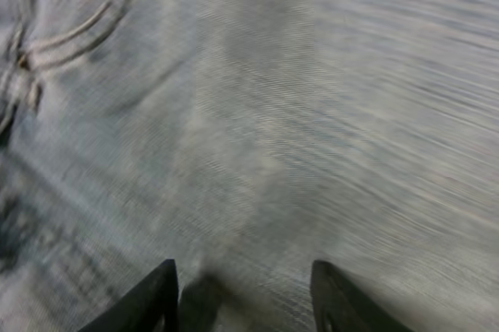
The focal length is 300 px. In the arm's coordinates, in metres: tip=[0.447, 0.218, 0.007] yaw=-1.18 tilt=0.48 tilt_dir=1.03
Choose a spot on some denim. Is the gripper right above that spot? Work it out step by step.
Denim: pixel (143, 138)
Going straight down, the gripper lands at: (267, 254)
Offset right in the image ≈ -0.057 m
Offset up in the image ≈ 0.045 m
Image right, in the arm's axes = (cos(yaw), sin(yaw)) = (cos(-1.18), sin(-1.18)) = (0.381, -0.925)
Image up, in the arm's axes = (-sin(yaw), cos(yaw)) = (0.925, 0.381)
Move = offset right × image right + offset up × image up = -0.057 × (0.381, -0.925) + 0.045 × (0.925, 0.381) = (0.020, 0.070) m
Goal = tip + move = (0.447, 0.218) + (0.020, 0.070) = (0.467, 0.288) m
Distance to move = √(0.020² + 0.070²) = 0.073 m
Lined up (within 0.02 m)? 0.073 ≥ 0.02, so no
